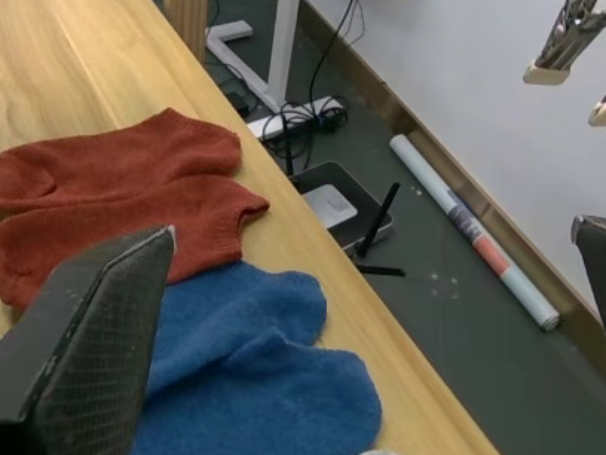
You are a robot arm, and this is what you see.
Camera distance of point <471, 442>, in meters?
0.369 meters
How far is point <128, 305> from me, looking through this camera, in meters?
0.085 meters
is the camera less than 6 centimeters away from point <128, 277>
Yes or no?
no
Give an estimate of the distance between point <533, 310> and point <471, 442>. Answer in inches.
35.8 inches
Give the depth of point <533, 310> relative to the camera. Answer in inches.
47.1 inches
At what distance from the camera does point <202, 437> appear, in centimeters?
33.6 centimeters
